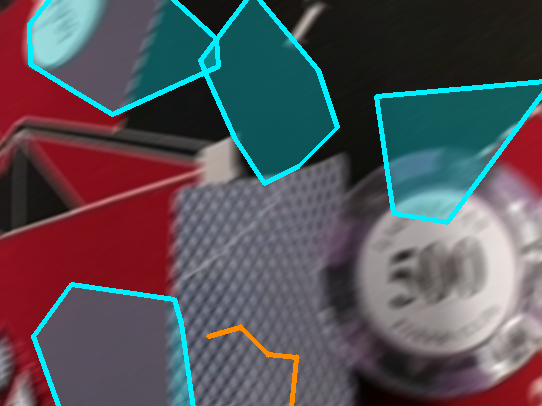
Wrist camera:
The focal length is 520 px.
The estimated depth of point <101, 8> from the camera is 0.185 metres.
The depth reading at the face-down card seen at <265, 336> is 0.126 metres.
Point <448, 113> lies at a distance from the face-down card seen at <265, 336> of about 0.069 metres.
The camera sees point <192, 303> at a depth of 0.141 metres.
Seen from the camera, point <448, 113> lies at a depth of 0.111 metres.
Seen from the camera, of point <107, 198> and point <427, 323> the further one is point <107, 198>.
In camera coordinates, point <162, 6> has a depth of 0.166 metres.
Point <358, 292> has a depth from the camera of 0.083 metres.
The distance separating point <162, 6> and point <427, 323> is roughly 0.138 metres.
